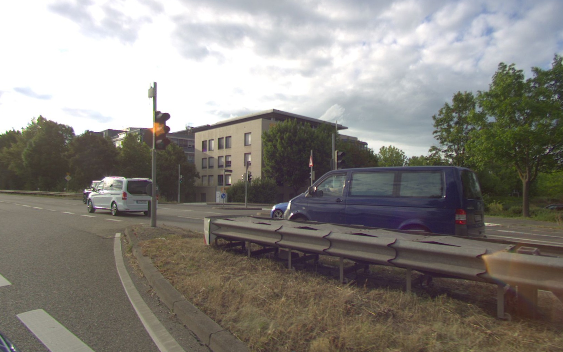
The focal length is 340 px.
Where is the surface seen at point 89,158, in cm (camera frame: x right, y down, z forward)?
(-2564, -226, 4564)

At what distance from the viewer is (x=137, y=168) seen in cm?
5790

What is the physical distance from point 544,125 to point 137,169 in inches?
2147

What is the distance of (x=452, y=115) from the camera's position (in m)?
36.6

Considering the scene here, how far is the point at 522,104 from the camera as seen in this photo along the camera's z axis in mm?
20961

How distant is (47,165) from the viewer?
55.1 meters

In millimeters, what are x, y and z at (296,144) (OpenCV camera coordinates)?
(2192, -4397, 49673)

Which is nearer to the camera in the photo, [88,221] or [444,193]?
[444,193]

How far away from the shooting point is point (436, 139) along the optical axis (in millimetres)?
40720

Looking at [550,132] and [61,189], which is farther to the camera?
[61,189]

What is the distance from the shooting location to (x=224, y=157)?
6384 centimetres

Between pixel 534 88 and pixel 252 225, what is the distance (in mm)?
20286

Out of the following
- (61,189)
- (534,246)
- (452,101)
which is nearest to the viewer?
(534,246)

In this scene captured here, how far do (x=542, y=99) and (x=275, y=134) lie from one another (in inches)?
1312

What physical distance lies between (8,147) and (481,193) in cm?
9342

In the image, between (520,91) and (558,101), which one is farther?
(520,91)

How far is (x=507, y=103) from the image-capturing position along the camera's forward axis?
70.4 feet

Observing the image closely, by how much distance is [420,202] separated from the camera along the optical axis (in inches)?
269

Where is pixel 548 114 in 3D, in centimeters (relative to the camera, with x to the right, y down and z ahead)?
(1631, -366, 2114)

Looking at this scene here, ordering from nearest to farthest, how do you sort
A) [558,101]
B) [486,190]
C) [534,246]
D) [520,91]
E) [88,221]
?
[534,246] < [486,190] < [88,221] < [558,101] < [520,91]

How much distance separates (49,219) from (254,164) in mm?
43506

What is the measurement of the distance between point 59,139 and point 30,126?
9263mm

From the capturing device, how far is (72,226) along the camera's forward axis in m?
12.2
